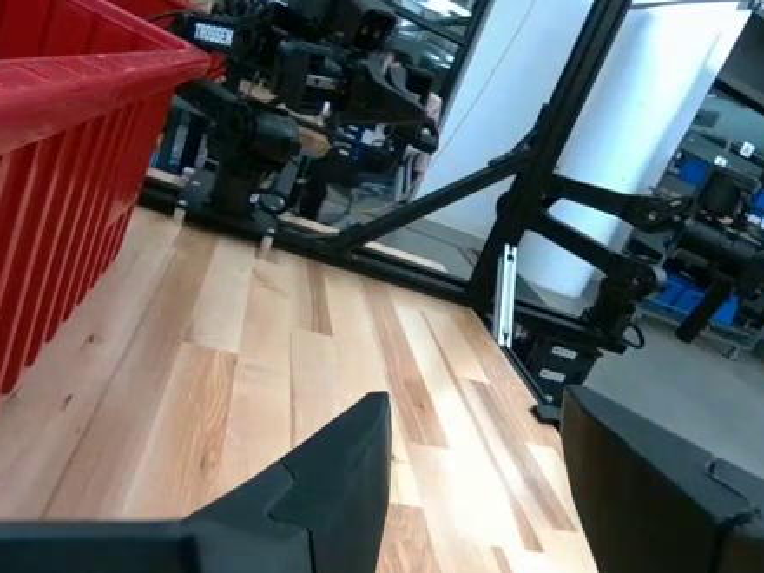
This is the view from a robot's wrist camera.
Quick one: gripper-relative move to the bin at (23, 87), all three components?
Left by 13 cm, up by 6 cm, forward by 8 cm.
